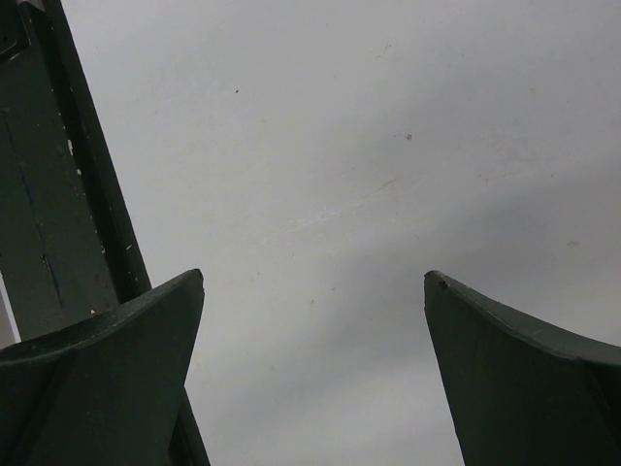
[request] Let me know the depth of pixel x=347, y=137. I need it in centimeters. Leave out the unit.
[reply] 28.9
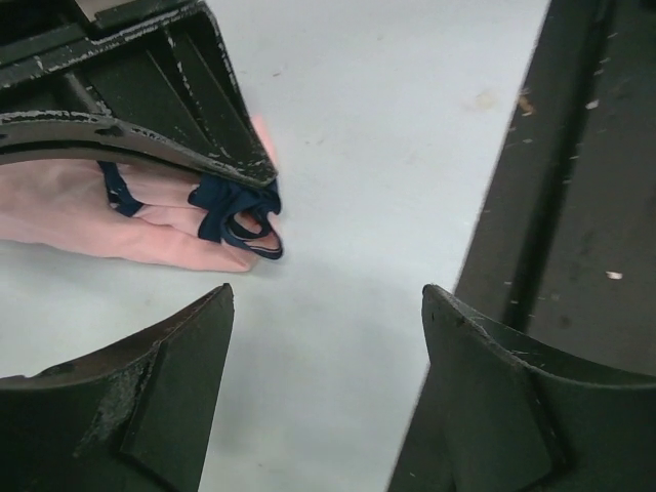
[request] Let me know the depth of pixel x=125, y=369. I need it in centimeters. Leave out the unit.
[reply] 7.6
